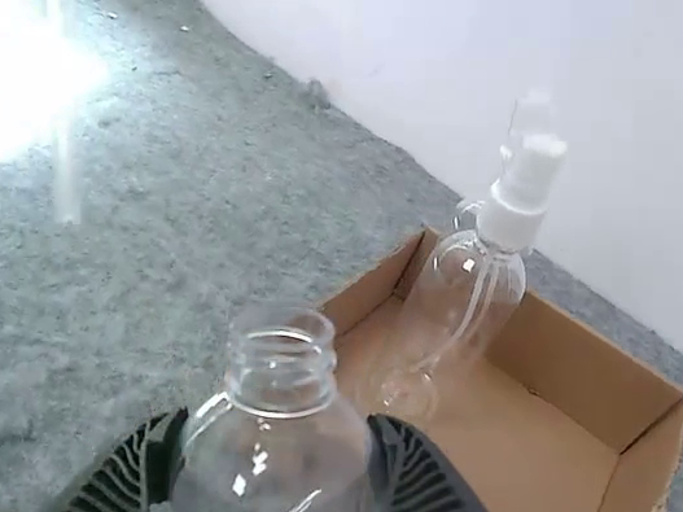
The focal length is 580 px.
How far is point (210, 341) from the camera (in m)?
0.300
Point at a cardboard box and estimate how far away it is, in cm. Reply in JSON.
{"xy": [560, 429], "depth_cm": 32.1}
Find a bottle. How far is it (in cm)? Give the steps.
Position in the image: (468, 288)
Edge pixels: (431, 252), (514, 308)
Span in the image = sqrt((514 - 431)**2 + (308 - 252)**2) = 100 px
Real span ~ 4.2 cm
Depth = focal length * real span / span in the image = 580 * 4.2 / 100 = 24.4 cm
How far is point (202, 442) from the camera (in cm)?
11.6
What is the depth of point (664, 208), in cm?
39.5
